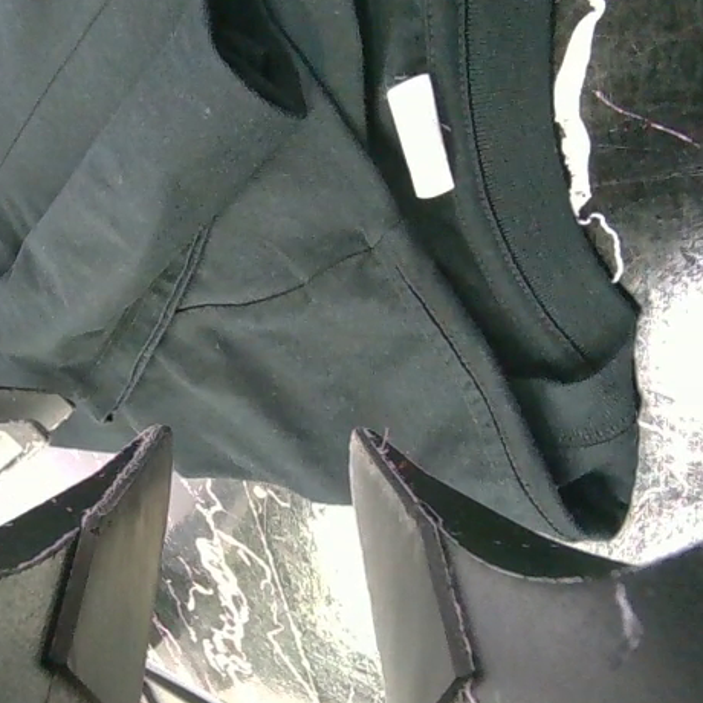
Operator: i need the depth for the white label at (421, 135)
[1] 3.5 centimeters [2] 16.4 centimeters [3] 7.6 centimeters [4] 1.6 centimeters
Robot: 2
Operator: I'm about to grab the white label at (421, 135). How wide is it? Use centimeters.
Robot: 1.1 centimeters.
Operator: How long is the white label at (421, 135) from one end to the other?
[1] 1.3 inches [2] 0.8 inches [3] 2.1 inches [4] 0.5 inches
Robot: 1
